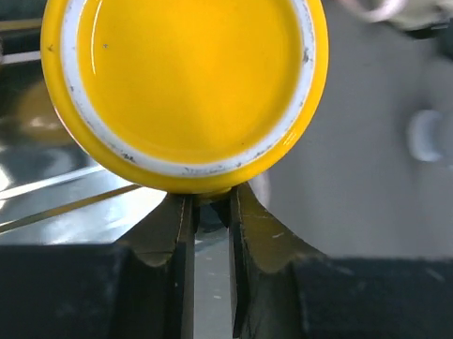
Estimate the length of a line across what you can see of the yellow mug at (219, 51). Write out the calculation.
Physical size ≈ 7.9 cm
Endpoints: (41, 51), (327, 51)
Apparent size = 327 − 41 = 286 px
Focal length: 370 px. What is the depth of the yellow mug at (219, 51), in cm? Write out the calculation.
Depth = focal length × physical size ÷ apparent size = 370 × 7.9 ÷ 286 = 10.2 cm
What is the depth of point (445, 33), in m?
0.443
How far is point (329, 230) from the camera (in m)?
0.379
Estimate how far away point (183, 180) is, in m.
0.104
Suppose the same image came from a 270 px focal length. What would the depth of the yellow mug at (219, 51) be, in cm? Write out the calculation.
Depth = focal length × physical size ÷ apparent size = 270 × 7.9 ÷ 286 = 7.5 cm
